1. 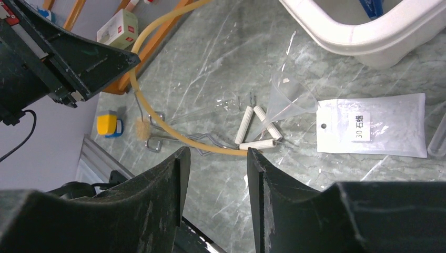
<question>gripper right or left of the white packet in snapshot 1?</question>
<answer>Left</answer>
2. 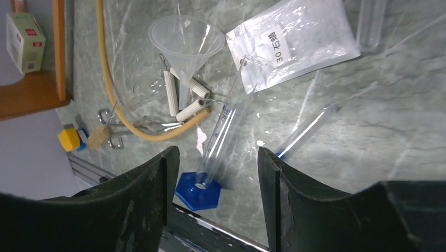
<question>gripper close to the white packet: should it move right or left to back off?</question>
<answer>Left</answer>
